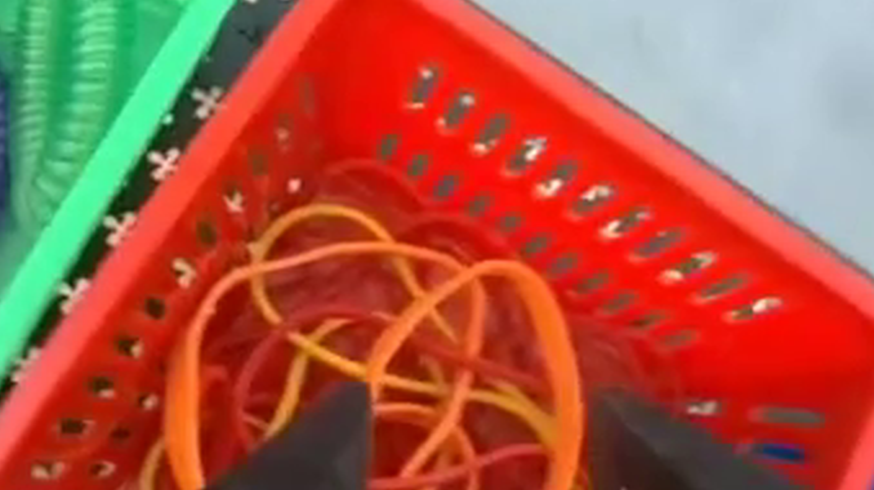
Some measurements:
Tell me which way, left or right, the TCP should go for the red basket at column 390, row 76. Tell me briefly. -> It's left for the red basket.
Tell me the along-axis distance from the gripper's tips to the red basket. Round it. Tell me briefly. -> Looks like 2 in.
